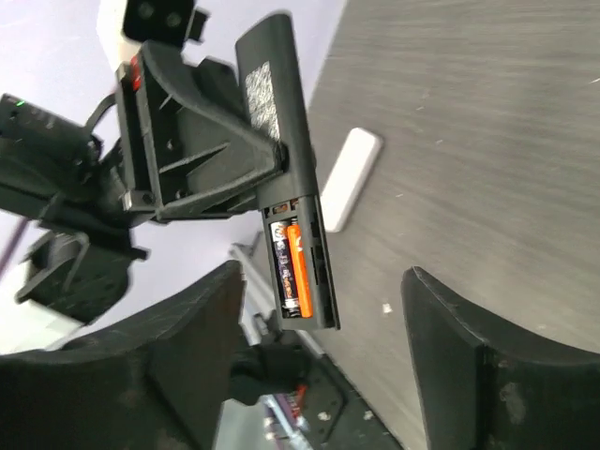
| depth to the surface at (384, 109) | 505 mm |
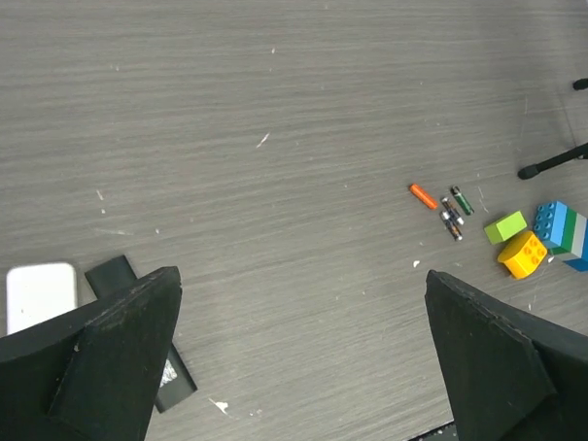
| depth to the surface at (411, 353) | 493 mm |
